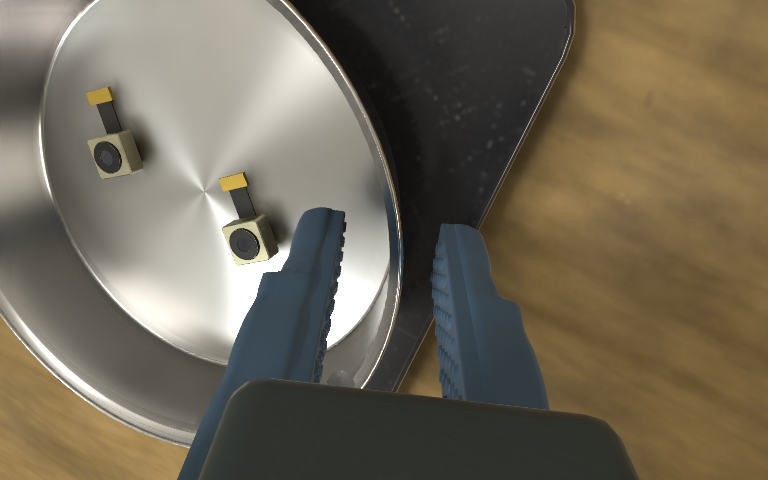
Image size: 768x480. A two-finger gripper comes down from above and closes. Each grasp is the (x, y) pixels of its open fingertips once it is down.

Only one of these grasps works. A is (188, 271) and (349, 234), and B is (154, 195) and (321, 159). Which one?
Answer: A

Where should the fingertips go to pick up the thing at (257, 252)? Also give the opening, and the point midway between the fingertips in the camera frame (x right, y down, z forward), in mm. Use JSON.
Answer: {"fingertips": [[210, 245], [305, 225]], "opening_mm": 36, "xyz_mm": [-39, -1, 194]}

